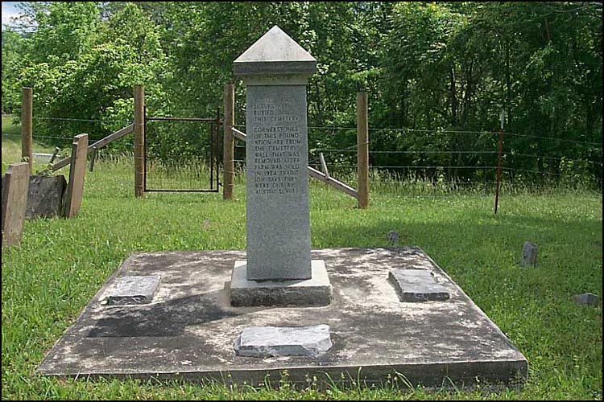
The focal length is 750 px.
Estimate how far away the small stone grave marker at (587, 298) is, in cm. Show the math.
Opposite edges: (573, 298), (599, 299)
Physical span across the line of sight ≈ 20.9 cm
Apparent span = √((599 - 573)² + (299 - 298)²) = 26 px
Distance from the camera = focal length × physical span / apparent span = 750 × 20.9 / 26 = 602.9 cm
